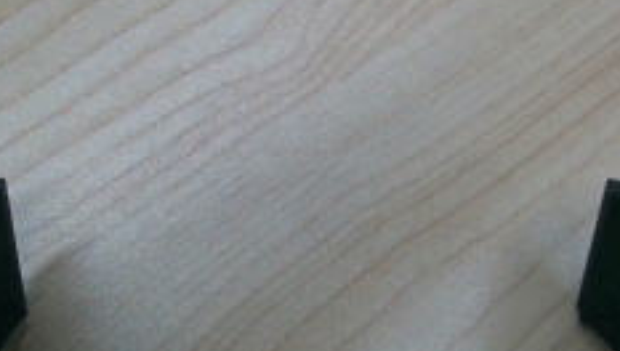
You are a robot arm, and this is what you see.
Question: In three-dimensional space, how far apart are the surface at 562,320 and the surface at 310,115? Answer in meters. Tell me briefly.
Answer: Around 0.056 meters, point to point.

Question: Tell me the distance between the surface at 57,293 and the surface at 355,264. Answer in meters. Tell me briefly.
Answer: About 0.050 meters apart.

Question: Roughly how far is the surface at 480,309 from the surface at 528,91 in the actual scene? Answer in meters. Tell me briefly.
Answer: ~0.046 meters

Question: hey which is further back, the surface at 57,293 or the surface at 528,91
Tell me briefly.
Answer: The more distant is the surface at 528,91.

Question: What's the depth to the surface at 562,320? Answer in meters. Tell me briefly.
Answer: The depth is 0.098 meters.

